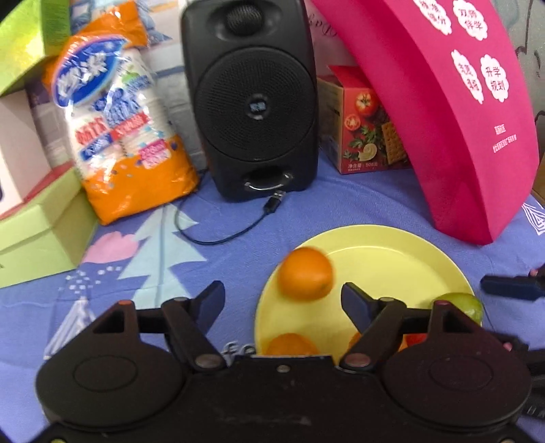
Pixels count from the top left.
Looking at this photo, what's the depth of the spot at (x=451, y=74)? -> 0.181 m
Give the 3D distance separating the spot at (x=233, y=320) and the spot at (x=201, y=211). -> 0.141 m
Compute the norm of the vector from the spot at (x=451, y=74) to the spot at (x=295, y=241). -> 0.242 m
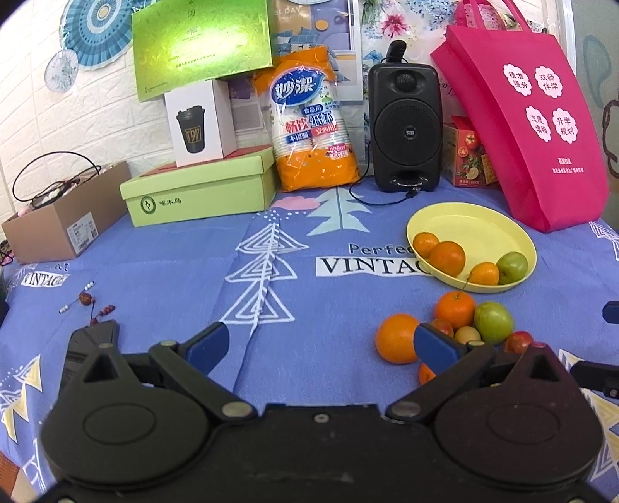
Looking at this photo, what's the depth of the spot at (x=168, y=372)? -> 0.072 m
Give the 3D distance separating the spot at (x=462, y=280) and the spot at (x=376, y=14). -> 0.512 m
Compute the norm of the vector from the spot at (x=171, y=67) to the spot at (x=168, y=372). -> 0.542 m
